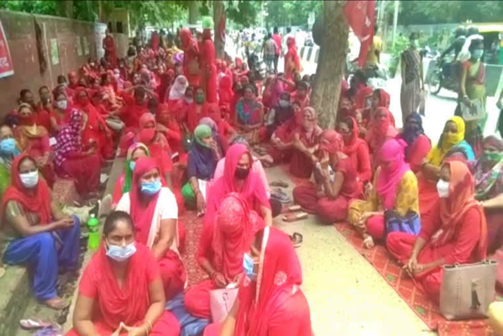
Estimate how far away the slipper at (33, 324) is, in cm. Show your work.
Edge pixels: (19, 324), (52, 324)
True size parallel to the image plane ≈ 21.1 cm
Size in pixels = 52 - 19 = 33 px
Focal length ≈ 510 px
Depth = focal length * true size / size in pixels = 510 * 21.1 / 33 = 326.1 cm
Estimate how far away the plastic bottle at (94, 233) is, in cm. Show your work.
Edge pixels: (93, 213), (93, 249)
True size parallel to the image plane ≈ 30.3 cm
Size in pixels = 249 - 213 = 36 px
Depth = focal length * true size / size in pixels = 510 * 30.3 / 36 = 429.2 cm
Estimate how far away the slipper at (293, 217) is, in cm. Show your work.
Edge pixels: (282, 218), (308, 215)
True size parallel to the image plane ≈ 25.2 cm
Size in pixels = sqrt((308 - 282)^2 + (218 - 215)^2) = 26 px
Depth = focal length * true size / size in pixels = 510 * 25.2 / 26 = 494.3 cm
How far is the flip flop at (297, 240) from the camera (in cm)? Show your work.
Edge pixels: (296, 231), (296, 247)
True size parallel to the image plane ≈ 13.4 cm
Size in pixels = 247 - 231 = 16 px
Depth = focal length * true size / size in pixels = 510 * 13.4 / 16 = 427.1 cm
